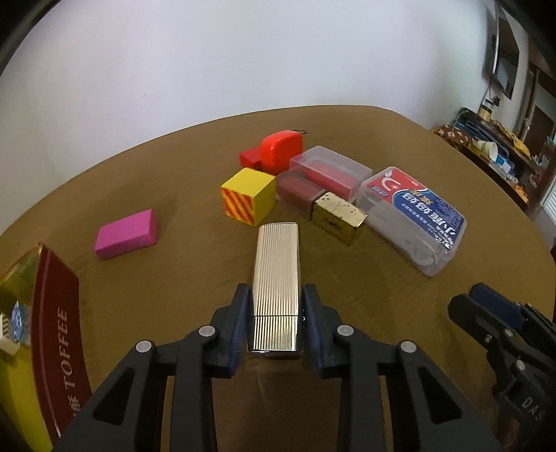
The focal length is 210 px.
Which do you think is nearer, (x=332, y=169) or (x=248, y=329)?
(x=248, y=329)

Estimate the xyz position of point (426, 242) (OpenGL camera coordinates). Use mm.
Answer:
(99, -5, -116)

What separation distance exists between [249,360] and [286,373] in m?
0.021

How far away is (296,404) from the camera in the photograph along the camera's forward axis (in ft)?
0.277

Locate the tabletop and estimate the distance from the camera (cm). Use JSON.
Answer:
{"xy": [174, 296], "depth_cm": 12.3}

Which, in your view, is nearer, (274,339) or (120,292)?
(274,339)

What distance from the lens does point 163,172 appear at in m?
0.216

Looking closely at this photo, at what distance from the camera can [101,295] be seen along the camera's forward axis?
118mm

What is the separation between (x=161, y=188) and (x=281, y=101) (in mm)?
300

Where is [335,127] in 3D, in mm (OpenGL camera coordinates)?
(90, 168, -294)

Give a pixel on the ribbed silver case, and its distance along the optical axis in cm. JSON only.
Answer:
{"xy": [276, 278], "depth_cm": 11.1}

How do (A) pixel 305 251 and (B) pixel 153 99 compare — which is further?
(B) pixel 153 99

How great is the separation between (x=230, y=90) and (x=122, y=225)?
0.990 ft

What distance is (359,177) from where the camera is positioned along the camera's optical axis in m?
0.164

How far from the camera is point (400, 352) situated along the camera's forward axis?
60 mm

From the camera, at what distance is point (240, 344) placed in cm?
8.4

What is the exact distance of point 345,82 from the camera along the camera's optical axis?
0.368 m

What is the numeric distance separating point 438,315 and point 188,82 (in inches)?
17.07

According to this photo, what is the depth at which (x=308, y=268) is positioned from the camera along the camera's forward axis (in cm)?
13.8
